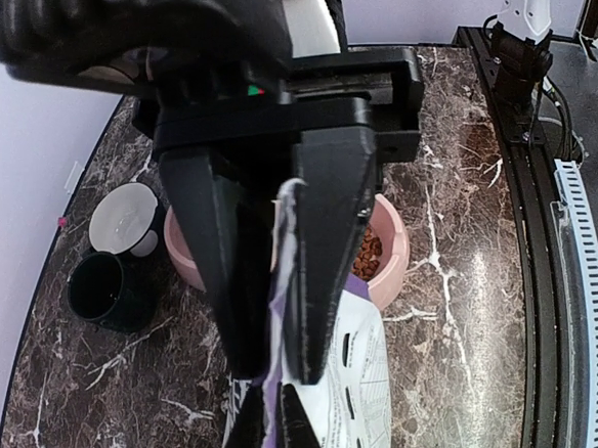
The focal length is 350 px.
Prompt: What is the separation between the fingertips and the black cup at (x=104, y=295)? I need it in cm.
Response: Approximately 39.6 centimeters

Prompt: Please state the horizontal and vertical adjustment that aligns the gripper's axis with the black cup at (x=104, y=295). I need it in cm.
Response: 21.4 centimeters to the left and 18.4 centimeters down

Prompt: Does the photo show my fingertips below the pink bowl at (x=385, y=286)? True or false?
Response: True

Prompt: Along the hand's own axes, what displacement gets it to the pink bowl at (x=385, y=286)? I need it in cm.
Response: 12.0 centimeters to the right, 12.0 centimeters down and 21.8 centimeters forward

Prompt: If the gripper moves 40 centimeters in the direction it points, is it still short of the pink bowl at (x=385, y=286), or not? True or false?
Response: False

